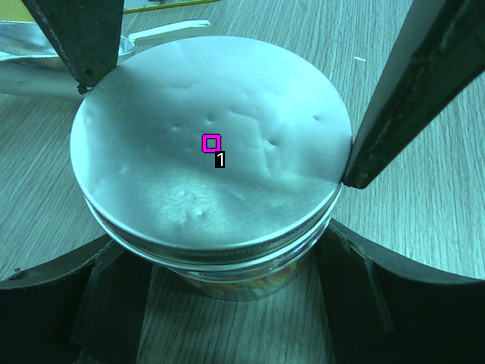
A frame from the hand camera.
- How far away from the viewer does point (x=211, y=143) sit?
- about 8.2 cm
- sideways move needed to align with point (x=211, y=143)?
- 0.5 cm to the left
